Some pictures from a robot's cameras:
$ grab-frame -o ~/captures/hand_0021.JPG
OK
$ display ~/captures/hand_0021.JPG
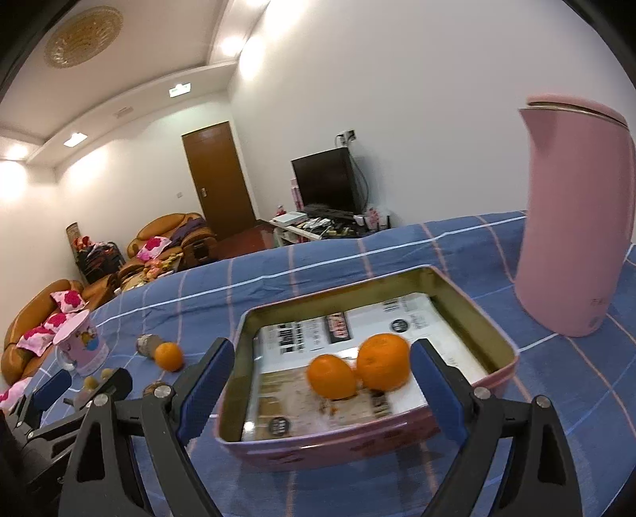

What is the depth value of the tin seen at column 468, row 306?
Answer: 0.17 m
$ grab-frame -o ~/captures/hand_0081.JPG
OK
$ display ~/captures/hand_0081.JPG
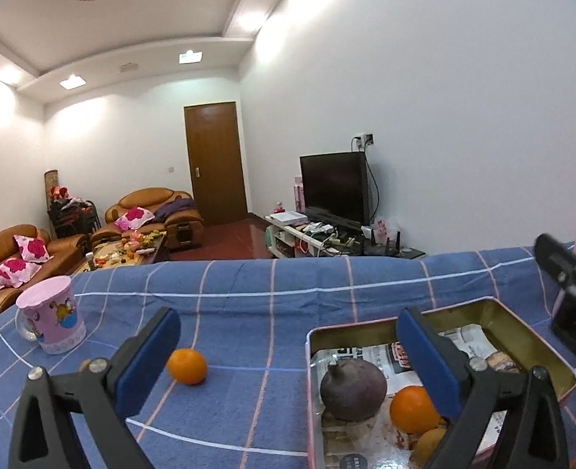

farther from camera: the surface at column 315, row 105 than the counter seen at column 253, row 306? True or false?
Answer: True
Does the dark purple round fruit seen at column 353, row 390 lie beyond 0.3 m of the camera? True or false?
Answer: False
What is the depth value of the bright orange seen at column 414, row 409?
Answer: 0.13 m
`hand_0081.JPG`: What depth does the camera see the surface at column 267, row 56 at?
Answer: 2.69 m
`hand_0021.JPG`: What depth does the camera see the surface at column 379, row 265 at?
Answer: 0.28 m
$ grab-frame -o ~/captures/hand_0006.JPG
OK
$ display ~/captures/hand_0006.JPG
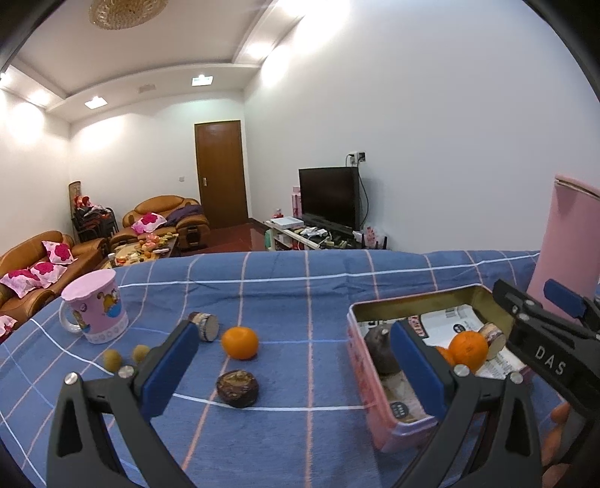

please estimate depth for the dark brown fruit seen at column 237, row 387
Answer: 0.17 m
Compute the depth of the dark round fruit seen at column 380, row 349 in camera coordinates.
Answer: 0.18 m
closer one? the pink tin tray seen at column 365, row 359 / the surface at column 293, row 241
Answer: The pink tin tray seen at column 365, row 359
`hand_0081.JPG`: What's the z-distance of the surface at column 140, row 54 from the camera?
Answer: 2.62 m
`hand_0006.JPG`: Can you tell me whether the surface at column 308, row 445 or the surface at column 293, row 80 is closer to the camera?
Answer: The surface at column 308, row 445
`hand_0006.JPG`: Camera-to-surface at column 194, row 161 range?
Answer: 3.72 m
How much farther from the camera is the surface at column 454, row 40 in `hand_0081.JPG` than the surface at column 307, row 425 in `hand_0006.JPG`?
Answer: 0.60 m
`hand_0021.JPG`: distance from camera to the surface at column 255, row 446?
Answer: 0.11 m
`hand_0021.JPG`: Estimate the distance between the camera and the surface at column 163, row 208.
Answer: 3.47 m
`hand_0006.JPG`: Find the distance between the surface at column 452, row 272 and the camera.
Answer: 0.28 m
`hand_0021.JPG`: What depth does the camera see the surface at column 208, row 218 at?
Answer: 3.97 m
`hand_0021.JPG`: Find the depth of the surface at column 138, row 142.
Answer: 2.88 m
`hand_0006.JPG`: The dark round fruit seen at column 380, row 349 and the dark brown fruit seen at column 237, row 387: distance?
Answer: 0.13 m
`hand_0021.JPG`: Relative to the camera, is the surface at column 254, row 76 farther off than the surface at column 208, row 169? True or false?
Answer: False
